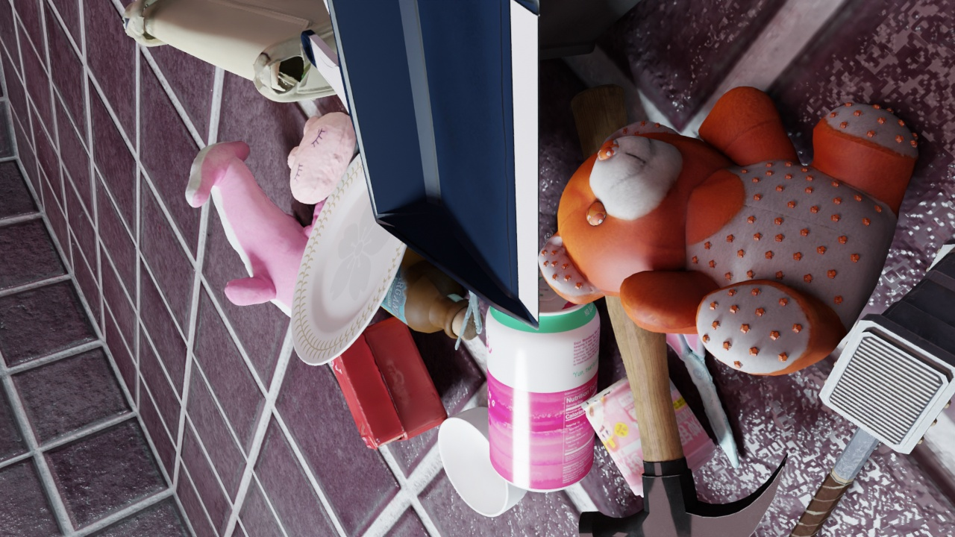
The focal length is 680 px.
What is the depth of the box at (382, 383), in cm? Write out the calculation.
Endpoints: (367, 327), (416, 436)
Actual span ≈ 13.0 cm
Span in pixels = √((416 − 367)² + (436 − 327)²) = 120 px
Depth = focal length × actual span / span in pixels = 680 × 13.0 / 120 = 73.7 cm
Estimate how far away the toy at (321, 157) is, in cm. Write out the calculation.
Endpoints: (344, 112), (297, 200)
Actual span ≈ 11.0 cm
Span in pixels = √((344 − 297)² + (200 − 112)²) = 100 px
Depth = focal length × actual span / span in pixels = 680 × 11.0 / 100 = 74.8 cm
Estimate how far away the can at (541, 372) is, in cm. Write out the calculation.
Endpoints: (541, 278), (541, 492)
Actual span ≈ 17.3 cm
Span in pixels = 492 − 278 = 214 px
Depth = focal length × actual span / span in pixels = 680 × 17.3 / 214 = 55.0 cm
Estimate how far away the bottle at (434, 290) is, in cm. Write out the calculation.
Endpoints: (395, 276), (476, 335)
Actual span ≈ 9.9 cm
Span in pixels = √((476 − 395)² + (335 − 276)²) = 100 px
Depth = focal length × actual span / span in pixels = 680 × 9.9 / 100 = 67.3 cm
